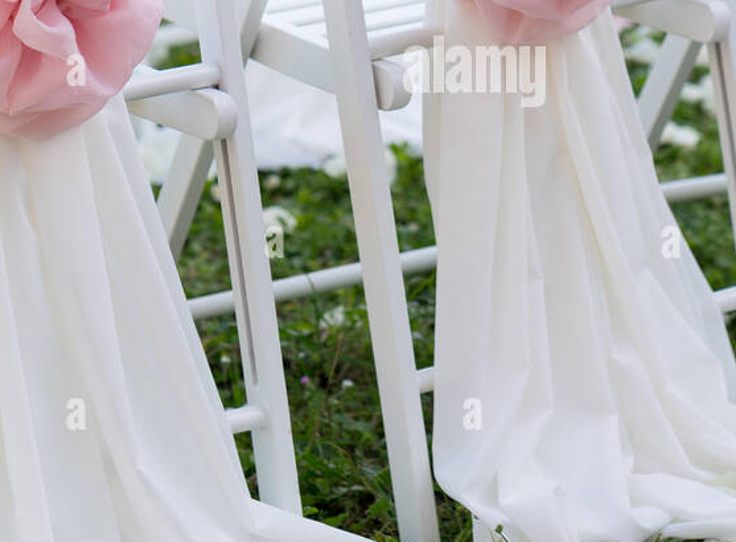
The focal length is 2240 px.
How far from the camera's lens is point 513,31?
2.59 m

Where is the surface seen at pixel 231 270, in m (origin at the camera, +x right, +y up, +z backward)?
(-0.16, 0.00, -2.65)

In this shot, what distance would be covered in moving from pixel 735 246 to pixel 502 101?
0.76 meters

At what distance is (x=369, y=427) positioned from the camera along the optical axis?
3.01 meters

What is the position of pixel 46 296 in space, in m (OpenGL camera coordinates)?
(-0.34, -0.03, -2.44)

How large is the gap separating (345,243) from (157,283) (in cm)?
105

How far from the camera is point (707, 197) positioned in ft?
11.9

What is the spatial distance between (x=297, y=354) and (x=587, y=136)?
0.70m

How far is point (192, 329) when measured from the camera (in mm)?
2538

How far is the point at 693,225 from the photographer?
359cm

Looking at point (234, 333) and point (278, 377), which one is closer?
point (278, 377)

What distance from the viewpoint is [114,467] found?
8.20 feet

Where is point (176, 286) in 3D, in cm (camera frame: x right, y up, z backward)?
(-21, -2, -253)

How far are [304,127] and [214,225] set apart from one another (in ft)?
0.98

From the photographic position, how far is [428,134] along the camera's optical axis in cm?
267

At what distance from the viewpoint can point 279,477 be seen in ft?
8.82

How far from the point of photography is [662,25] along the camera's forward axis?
289cm

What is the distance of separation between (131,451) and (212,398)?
12 centimetres

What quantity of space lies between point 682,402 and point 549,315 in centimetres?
20
